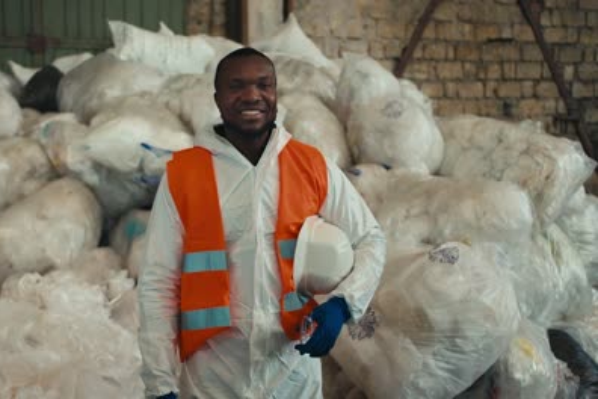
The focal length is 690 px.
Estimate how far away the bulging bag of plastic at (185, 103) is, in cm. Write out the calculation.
Edges: (159, 99), (214, 99)
Physical size ≈ 26.3 cm
Size in the image = 214 − 159 = 55 px
Depth = focal length × physical size ÷ size in the image = 690 × 26.3 ÷ 55 = 329.9 cm
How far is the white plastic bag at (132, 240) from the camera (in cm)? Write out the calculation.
Edges: (144, 209), (131, 277)
Physical size ≈ 29.7 cm
Size in the image = √((144 − 131)² + (277 − 209)²) = 69 px
Depth = focal length × physical size ÷ size in the image = 690 × 29.7 ÷ 69 = 297.0 cm
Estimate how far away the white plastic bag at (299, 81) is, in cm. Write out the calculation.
Edges: (270, 56), (332, 105)
Physical size ≈ 42.8 cm
Size in the image = √((332 − 270)² + (105 − 56)²) = 79 px
Depth = focal length × physical size ÷ size in the image = 690 × 42.8 ÷ 79 = 373.8 cm
